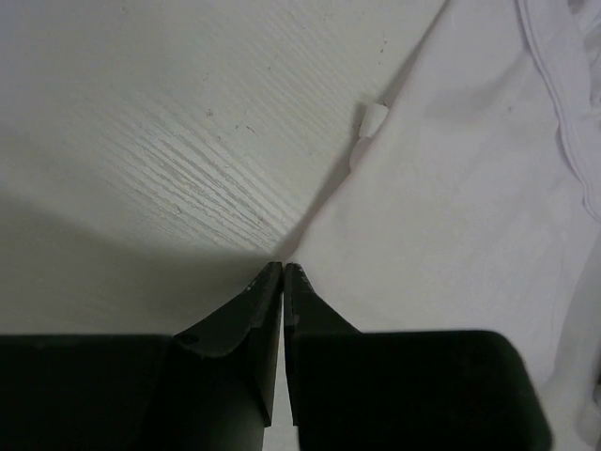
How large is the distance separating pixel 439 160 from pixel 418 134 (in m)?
0.024

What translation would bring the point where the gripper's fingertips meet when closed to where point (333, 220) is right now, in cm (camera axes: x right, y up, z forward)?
(2.3, 2.1, 1.8)

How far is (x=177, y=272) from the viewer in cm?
12.9

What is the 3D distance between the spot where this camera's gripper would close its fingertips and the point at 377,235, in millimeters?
63

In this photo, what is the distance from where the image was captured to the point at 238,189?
13.8 cm

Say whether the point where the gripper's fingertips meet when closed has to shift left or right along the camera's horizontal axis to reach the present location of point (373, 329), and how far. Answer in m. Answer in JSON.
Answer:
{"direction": "right", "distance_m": 0.048}

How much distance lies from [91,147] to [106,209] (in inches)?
0.73

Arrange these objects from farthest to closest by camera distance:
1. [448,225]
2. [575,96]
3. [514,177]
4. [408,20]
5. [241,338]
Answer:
[575,96], [514,177], [448,225], [408,20], [241,338]

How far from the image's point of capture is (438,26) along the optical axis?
18.8cm

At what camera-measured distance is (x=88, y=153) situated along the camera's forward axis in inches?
4.21

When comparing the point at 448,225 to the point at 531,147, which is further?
the point at 531,147

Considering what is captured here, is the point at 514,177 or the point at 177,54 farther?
the point at 514,177

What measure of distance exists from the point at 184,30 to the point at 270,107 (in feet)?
0.128

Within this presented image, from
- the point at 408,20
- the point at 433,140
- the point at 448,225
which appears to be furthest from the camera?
the point at 448,225

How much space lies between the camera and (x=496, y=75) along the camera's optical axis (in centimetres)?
22.9

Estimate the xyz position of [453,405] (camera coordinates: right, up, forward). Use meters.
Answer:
(0.013, -0.014, 0.029)

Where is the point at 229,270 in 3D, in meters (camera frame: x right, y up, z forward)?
(-0.025, -0.015, 0.142)

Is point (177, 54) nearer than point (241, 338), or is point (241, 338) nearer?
point (241, 338)

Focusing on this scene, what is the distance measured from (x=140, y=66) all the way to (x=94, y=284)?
0.226 feet

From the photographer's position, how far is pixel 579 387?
487 millimetres

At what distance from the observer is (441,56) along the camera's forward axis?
194 mm

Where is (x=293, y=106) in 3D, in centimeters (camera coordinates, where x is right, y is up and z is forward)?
(0.0, 4.9, 14.5)

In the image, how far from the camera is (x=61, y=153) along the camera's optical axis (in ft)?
0.338

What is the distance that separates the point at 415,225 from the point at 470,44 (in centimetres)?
10.9

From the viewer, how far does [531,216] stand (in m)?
0.293

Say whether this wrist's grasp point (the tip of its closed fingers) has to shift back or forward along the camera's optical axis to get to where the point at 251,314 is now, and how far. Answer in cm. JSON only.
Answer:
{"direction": "back", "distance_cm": 5.9}

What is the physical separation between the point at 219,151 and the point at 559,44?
11.31 inches
